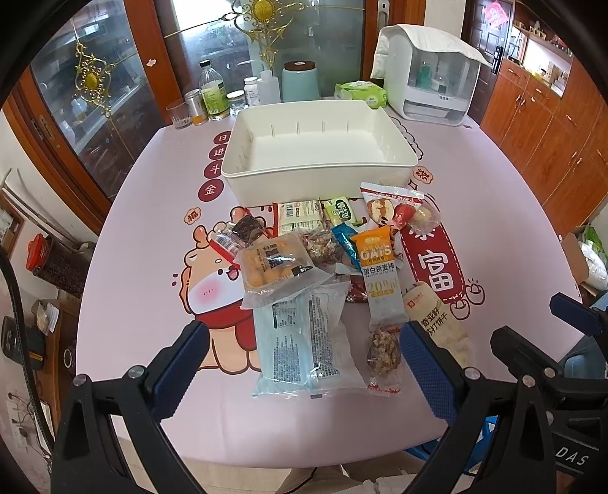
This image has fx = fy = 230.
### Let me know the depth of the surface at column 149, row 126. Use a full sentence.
The picture puts the surface at column 149, row 126 at a depth of 141.7 centimetres.

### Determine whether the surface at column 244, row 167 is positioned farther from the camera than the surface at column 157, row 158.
nope

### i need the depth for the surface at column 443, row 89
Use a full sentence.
The surface at column 443, row 89 lies at roughly 43.3 centimetres from the camera.

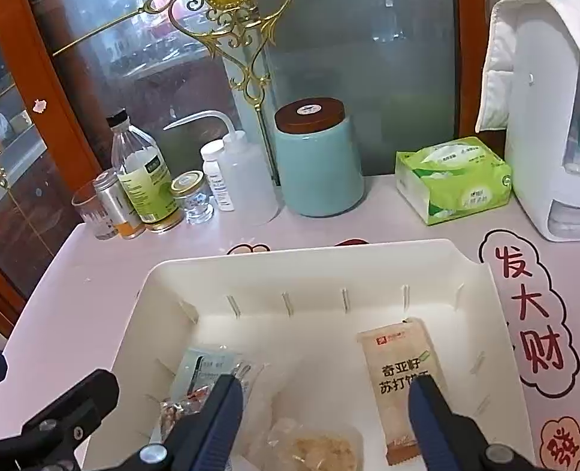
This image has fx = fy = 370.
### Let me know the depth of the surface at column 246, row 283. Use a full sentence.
The picture puts the surface at column 246, row 283 at a depth of 35.9 centimetres.

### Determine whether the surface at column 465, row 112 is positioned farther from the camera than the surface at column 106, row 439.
yep

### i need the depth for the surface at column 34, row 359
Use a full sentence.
The surface at column 34, row 359 lies at roughly 42.4 centimetres from the camera.

